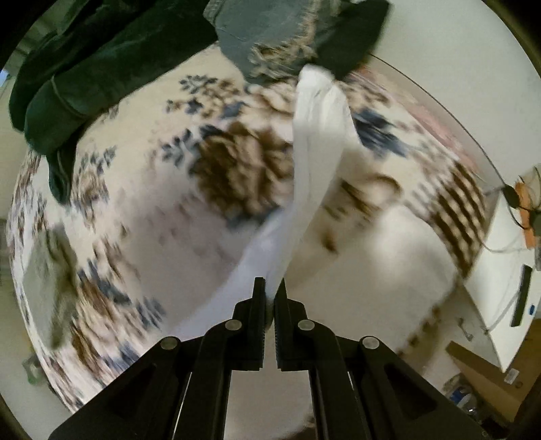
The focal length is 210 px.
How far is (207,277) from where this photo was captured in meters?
0.133

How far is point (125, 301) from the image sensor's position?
0.444 ft

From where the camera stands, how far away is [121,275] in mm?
139

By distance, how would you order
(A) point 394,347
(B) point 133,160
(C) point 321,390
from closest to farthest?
(C) point 321,390 < (A) point 394,347 < (B) point 133,160

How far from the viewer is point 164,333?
0.129 meters

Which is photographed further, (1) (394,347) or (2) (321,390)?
(1) (394,347)

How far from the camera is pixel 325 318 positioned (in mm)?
121

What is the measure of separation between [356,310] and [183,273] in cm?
12.1

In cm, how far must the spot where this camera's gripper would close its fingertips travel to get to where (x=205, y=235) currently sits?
5.5

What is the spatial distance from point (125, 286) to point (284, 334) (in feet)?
0.459

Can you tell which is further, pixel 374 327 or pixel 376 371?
pixel 374 327

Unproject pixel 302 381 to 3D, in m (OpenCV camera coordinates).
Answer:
(0.025, 0.106, 0.114)

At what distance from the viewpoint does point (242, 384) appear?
0.117 meters

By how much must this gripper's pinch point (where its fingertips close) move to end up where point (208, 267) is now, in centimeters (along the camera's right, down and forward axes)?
(-4.1, -1.1, 0.5)

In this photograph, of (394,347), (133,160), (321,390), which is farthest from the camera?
(133,160)

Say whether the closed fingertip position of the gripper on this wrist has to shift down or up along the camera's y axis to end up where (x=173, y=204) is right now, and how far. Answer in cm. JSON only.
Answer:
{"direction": "up", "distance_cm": 5.6}

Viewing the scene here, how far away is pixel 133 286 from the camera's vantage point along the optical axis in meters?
0.137

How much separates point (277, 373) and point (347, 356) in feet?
0.272

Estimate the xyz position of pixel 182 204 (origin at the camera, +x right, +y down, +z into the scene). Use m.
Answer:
(-0.062, -0.019, 0.142)

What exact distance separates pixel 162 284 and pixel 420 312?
19.4cm

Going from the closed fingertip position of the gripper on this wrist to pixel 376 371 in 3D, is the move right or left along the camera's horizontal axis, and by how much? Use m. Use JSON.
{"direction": "right", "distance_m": 0.033}

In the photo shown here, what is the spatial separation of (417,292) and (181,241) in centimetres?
17.6

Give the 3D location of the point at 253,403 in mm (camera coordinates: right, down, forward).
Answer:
(-10, 127, 112)

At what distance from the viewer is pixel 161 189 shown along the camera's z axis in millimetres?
146

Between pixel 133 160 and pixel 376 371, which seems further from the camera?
pixel 133 160

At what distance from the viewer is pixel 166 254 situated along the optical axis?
0.453 feet

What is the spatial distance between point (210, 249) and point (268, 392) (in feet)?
0.367
